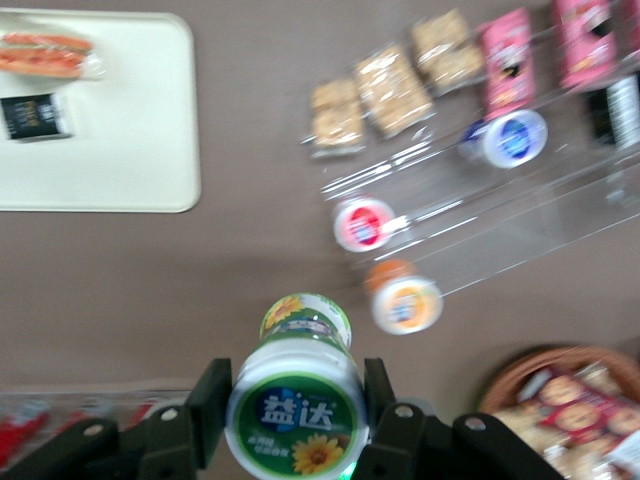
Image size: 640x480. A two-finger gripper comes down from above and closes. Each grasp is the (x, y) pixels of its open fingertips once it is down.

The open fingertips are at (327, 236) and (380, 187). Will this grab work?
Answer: Yes

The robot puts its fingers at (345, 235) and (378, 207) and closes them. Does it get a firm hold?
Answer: No

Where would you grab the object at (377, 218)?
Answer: [[335, 243], [388, 199]]

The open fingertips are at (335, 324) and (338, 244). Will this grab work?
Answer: No

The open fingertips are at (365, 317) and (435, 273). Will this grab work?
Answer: Yes

